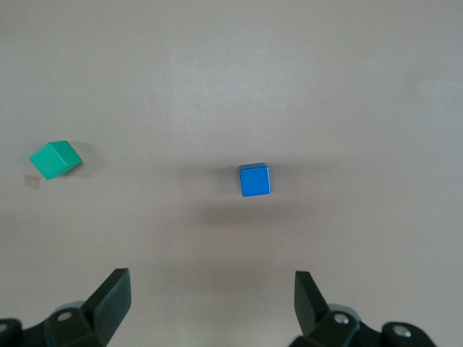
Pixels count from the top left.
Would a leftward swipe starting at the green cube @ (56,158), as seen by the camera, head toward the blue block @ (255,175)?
no
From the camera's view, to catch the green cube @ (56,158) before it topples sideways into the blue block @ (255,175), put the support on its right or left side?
right
